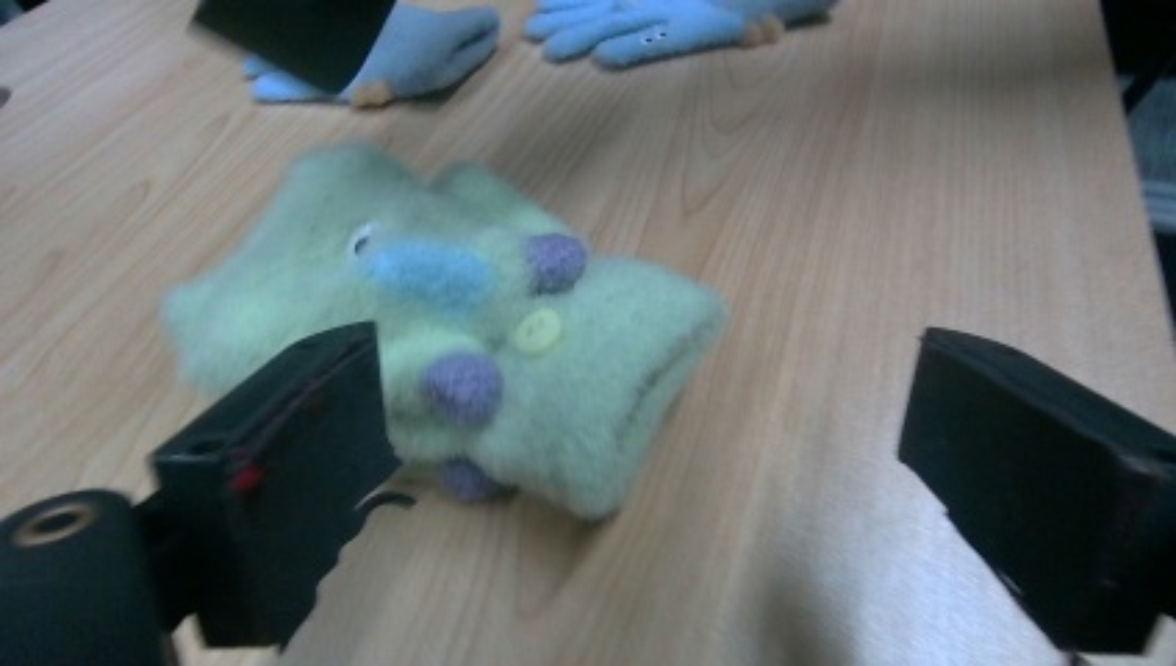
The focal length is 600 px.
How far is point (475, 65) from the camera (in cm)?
26.9
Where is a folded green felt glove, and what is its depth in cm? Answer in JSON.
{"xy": [459, 334], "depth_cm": 12.6}
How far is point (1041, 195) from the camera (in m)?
0.182
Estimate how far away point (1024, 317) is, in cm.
15.6
